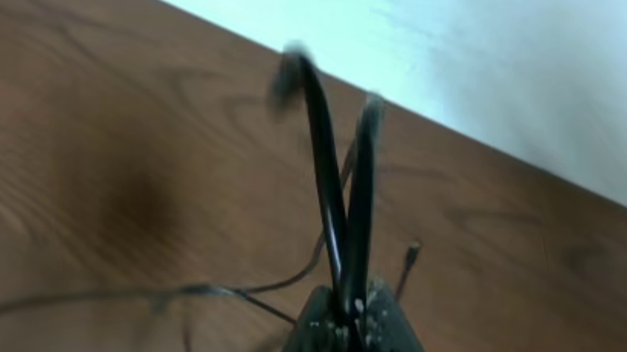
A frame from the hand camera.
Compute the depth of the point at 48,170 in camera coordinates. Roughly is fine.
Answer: 59 centimeters.
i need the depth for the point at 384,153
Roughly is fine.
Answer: 60 centimeters.
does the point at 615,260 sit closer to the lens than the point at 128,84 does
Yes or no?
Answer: Yes.
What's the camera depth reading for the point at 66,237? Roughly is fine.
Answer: 56 centimeters.
